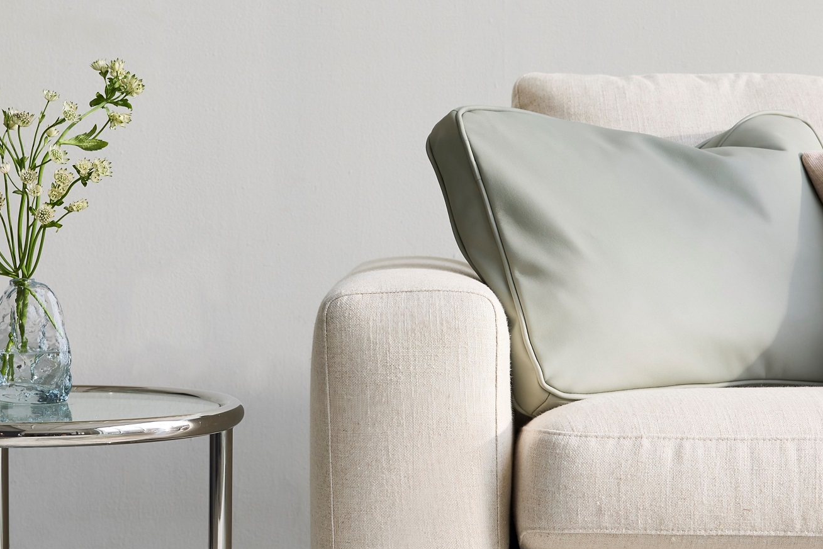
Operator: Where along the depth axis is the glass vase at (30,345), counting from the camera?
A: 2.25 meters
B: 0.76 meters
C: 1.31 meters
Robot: A
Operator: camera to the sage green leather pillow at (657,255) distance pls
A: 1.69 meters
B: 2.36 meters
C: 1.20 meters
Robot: B
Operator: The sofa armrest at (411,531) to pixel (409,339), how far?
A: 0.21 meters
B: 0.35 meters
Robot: A
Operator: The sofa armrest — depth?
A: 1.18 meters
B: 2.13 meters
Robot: B
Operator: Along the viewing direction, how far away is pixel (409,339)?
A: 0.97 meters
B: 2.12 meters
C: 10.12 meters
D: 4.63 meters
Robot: B
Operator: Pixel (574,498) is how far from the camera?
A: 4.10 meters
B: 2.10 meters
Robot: B
